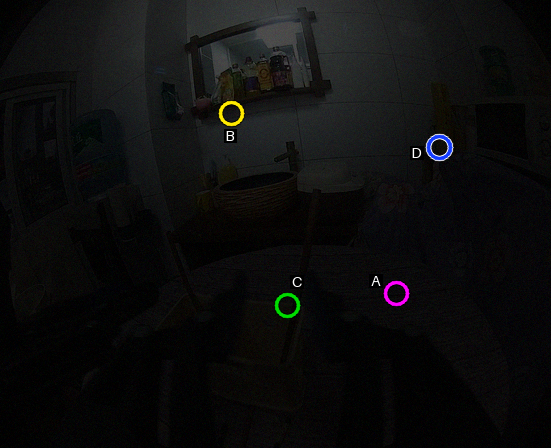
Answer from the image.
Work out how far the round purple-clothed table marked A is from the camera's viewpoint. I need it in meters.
0.352
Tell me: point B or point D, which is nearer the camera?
point D
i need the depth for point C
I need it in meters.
0.196
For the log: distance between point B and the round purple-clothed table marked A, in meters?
1.147
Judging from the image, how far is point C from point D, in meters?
1.061
